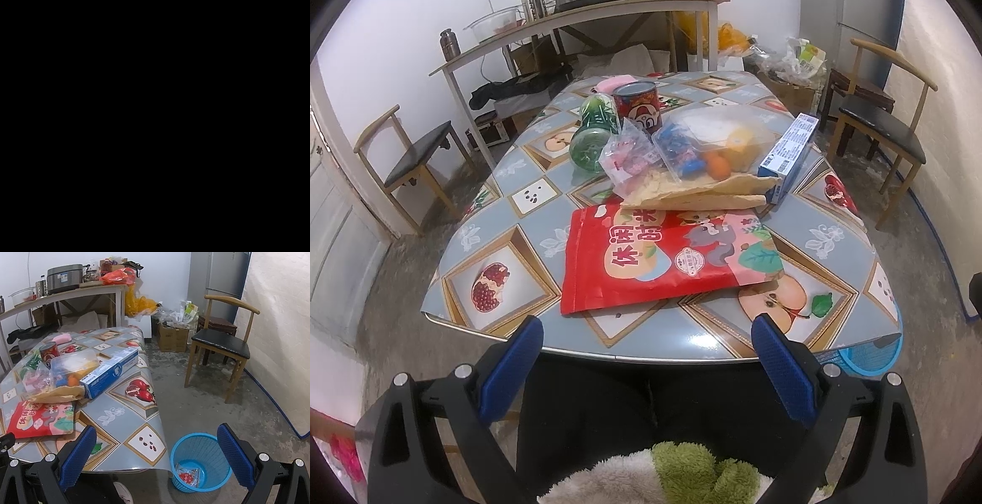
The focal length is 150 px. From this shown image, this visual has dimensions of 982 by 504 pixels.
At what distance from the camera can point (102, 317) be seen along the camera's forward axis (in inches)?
55.08

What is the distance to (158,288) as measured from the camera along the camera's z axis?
6.388ft

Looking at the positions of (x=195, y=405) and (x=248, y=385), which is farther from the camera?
(x=248, y=385)

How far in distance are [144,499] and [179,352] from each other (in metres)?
1.47

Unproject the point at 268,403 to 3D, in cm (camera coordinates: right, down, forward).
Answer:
(102.6, 21.5, 104.4)

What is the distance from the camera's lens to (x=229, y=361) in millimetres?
1601

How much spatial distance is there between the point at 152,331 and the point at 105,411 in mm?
1685

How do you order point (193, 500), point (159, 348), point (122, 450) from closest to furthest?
point (122, 450)
point (193, 500)
point (159, 348)

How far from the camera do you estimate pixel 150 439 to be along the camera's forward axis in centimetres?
25.8

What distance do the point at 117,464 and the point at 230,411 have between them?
984 millimetres

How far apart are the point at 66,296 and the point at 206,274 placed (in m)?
1.52

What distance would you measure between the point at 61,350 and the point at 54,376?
11.18 inches

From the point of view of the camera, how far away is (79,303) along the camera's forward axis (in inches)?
61.33

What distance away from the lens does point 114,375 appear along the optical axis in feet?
1.26

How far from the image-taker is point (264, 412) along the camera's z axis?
95.6cm

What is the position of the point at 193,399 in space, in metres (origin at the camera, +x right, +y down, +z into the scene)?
(0.282, 0.156, 1.059)

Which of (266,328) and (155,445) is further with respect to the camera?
(266,328)

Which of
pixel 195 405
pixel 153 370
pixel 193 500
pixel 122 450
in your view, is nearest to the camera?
pixel 122 450

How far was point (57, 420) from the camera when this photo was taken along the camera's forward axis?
0.25m

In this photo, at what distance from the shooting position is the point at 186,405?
101.0 cm

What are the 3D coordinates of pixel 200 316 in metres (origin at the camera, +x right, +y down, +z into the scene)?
(0.469, -0.637, 1.415)

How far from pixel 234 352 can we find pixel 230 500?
0.83m

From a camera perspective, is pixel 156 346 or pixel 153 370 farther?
pixel 156 346
